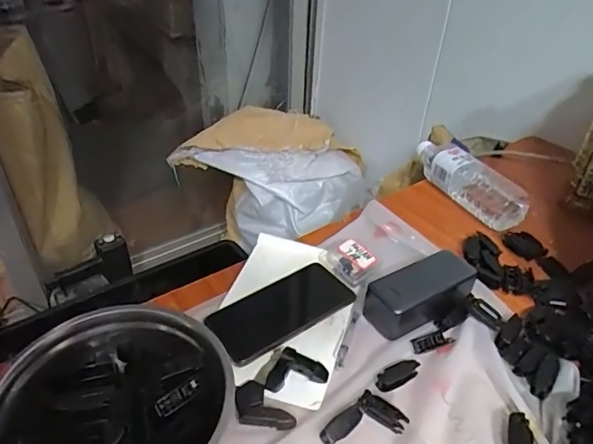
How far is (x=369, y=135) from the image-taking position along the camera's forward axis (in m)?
1.528

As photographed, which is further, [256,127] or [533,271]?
[256,127]

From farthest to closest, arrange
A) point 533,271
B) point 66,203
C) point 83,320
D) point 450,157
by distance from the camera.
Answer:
1. point 66,203
2. point 450,157
3. point 533,271
4. point 83,320

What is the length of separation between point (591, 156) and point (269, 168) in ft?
2.350

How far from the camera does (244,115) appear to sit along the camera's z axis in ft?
4.048

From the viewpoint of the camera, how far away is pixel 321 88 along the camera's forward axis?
4.590ft

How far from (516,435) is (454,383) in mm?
73

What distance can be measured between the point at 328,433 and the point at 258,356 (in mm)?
109

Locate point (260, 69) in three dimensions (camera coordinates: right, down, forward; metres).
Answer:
(-0.103, -0.441, 1.384)

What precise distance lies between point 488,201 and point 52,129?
96.8 centimetres

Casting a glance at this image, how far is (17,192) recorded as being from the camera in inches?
43.23

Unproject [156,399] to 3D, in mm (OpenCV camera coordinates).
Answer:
(-123, 156, 412)

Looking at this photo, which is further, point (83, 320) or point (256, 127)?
point (256, 127)

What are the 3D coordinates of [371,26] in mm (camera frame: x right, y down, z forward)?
(212, -552, 1363)

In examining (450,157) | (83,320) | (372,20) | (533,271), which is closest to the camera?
(83,320)

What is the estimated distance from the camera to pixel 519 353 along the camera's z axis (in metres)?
0.508

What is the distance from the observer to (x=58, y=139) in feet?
3.711

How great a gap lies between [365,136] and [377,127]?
1.92 inches

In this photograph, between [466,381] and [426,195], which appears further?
[426,195]

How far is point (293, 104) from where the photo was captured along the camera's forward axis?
140.1 centimetres

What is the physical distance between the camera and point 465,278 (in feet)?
1.787

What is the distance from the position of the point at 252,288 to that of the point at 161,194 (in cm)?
121.5

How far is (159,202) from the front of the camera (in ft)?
5.631
